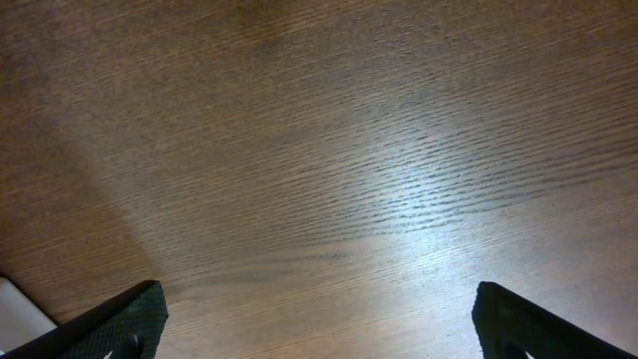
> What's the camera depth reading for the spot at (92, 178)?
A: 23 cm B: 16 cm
B
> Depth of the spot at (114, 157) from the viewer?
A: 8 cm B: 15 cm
B
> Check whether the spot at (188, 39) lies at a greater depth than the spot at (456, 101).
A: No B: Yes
A
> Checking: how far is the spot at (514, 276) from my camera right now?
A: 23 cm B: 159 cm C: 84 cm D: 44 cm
A
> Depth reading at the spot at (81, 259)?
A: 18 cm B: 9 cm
A
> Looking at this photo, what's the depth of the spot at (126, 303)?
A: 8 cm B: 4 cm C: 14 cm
A
